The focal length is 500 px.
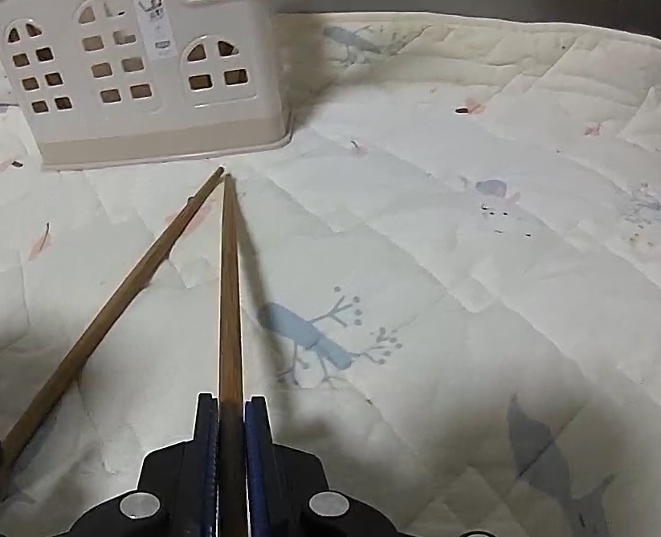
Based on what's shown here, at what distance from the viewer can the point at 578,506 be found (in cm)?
13.5

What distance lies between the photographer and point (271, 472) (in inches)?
3.51

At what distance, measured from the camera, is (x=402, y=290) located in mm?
216

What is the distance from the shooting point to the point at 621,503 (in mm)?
134

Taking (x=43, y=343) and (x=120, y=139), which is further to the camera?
(x=120, y=139)

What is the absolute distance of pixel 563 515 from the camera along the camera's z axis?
0.134 m

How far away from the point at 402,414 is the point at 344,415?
0.021 metres

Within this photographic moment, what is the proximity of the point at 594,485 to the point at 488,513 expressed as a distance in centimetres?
4.1

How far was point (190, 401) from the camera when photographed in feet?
0.572

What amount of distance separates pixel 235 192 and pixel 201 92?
0.071 meters

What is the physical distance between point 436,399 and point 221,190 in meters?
0.176

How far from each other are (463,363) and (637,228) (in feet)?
0.497

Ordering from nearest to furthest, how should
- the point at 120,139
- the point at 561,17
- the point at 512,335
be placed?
the point at 512,335 → the point at 120,139 → the point at 561,17

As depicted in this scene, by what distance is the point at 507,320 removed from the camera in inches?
7.84

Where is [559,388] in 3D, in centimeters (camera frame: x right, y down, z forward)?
(9.0, 4.4, 17.2)

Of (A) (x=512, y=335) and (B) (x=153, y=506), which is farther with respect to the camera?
(A) (x=512, y=335)

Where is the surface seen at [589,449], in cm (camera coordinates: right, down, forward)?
(9.6, 6.1, 15.1)

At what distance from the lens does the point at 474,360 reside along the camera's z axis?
184 mm

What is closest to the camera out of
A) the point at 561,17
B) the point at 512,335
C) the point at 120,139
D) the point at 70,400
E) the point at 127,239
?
the point at 70,400

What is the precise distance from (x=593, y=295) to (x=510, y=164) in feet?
0.378

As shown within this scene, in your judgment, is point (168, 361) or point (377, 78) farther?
point (377, 78)

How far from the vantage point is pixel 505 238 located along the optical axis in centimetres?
23.9

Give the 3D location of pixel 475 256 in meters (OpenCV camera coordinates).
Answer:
(0.070, -0.006, 0.230)
